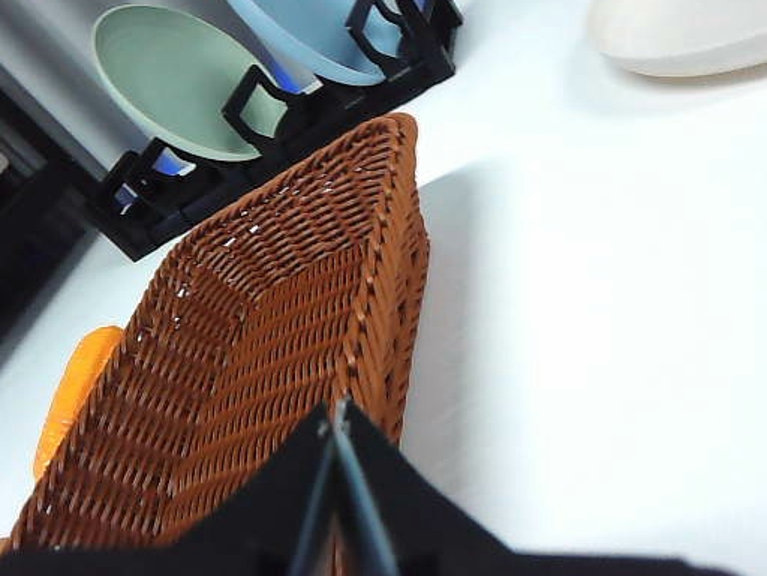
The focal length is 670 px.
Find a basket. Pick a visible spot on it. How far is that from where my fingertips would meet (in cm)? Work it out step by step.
Where the fingertips would meet: at (340, 451), depth ~ 12.3 cm
Basket: at (282, 309), depth ~ 41.6 cm
Forward = object depth - fingertip depth = 41.6 - 12.3 = 29.3 cm
Right of the fingertips ~ -3.4 cm
Down from the fingertips ~ -1.7 cm
Total distance = sqrt(forward**2 + right**2 + down**2) = sqrt(29.3**2 + (-3.4)**2 + (-1.7)**2) = 29.5 cm
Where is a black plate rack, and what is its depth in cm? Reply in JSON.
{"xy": [141, 207], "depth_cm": 74.0}
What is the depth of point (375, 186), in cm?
39.0
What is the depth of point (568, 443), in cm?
23.9
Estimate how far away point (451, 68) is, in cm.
54.7
